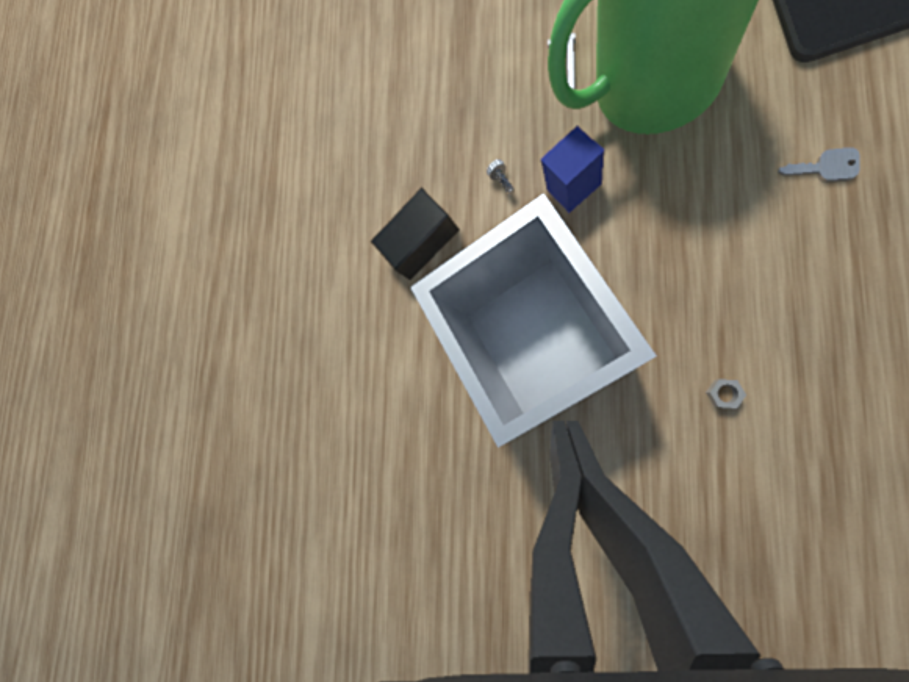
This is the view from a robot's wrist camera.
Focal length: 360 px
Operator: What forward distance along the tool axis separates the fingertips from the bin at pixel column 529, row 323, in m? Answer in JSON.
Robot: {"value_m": 0.118}
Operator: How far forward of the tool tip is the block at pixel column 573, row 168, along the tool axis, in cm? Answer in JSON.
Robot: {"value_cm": 13.1}
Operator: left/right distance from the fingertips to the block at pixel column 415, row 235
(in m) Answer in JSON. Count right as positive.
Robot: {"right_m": -0.082}
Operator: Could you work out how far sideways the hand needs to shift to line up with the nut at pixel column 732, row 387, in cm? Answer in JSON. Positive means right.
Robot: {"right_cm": 11.3}
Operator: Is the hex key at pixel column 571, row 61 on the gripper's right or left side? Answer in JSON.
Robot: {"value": "right"}
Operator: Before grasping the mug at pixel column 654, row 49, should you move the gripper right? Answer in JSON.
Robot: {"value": true}
